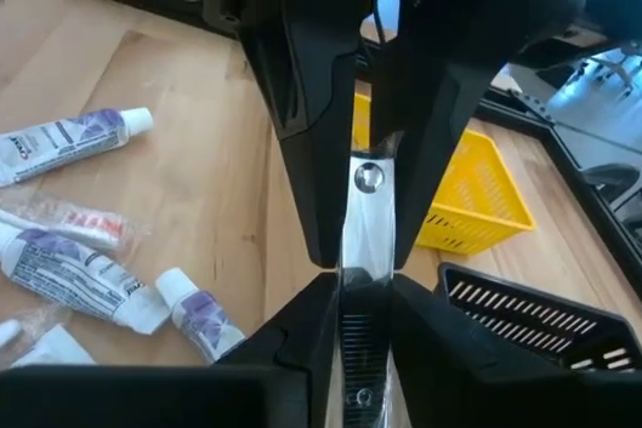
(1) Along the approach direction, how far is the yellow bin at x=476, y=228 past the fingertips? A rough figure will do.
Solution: 18 cm
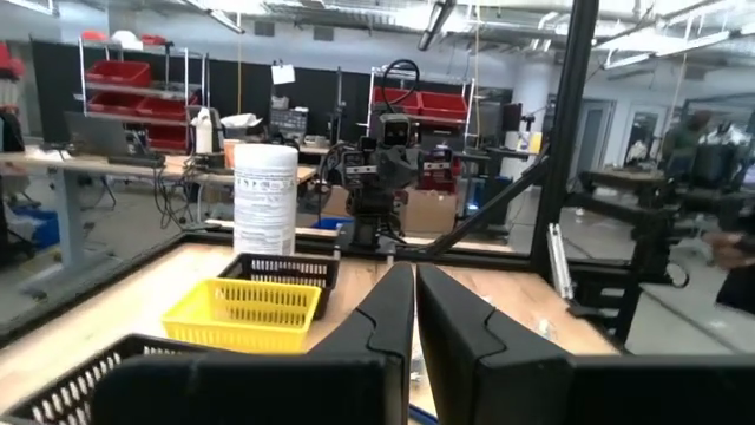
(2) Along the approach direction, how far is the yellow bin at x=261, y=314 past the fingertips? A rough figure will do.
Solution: 31 cm
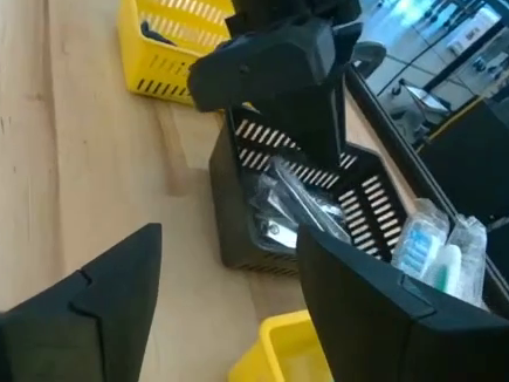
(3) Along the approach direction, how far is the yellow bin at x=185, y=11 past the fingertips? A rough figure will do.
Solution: 30 cm
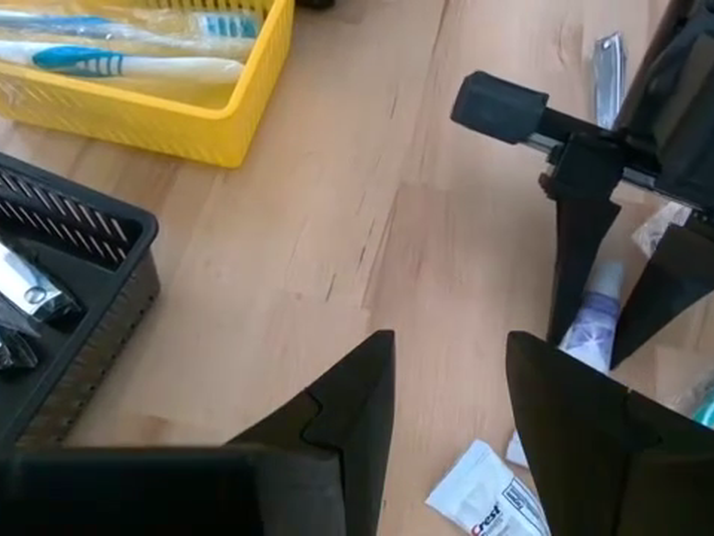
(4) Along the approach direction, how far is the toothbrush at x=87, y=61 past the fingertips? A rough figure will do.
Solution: 13 cm
